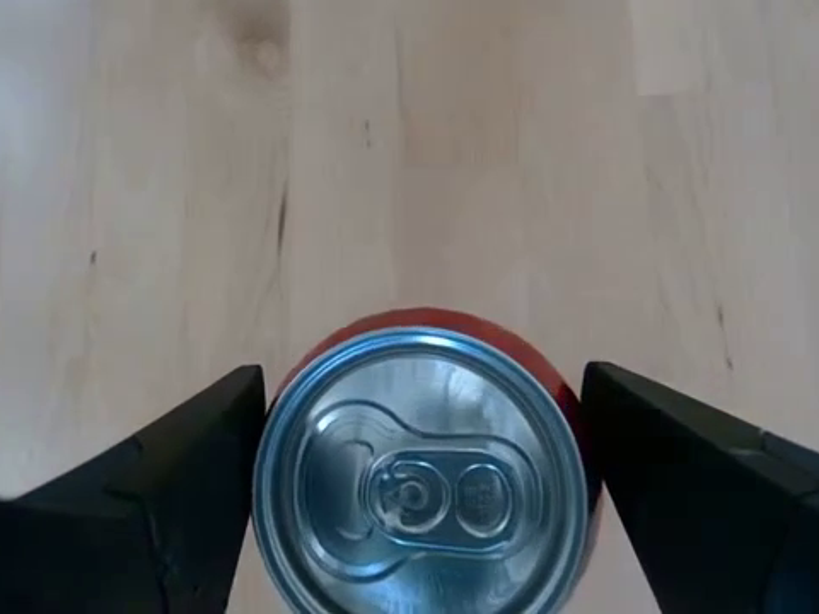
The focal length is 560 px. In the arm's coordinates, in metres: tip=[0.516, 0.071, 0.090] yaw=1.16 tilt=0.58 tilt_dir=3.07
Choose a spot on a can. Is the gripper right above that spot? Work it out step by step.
Can: at (425, 497)
Where the gripper would land: (425, 402)
Error right in the image ≈ 0.002 m
Error up in the image ≈ -0.015 m
Image right, in the arm's axes = (cos(yaw), sin(yaw)) = (cos(1.16), sin(1.16)) = (0.399, 0.917)
Image up, in the arm's axes = (-sin(yaw), cos(yaw)) = (-0.917, 0.399)
Move = error right · image right + error up · image up = 0.002 · (0.399, 0.917) + (-0.015) · (-0.917, 0.399) = (0.015, -0.004) m
New position = tip + move = (0.516, 0.071) + (0.015, -0.004) = (0.531, 0.067) m
Length of the move = √(0.015² + (-0.004)²) = 0.016 m
Lined up (within 0.02 m)? 0.016 < 0.02, so yes
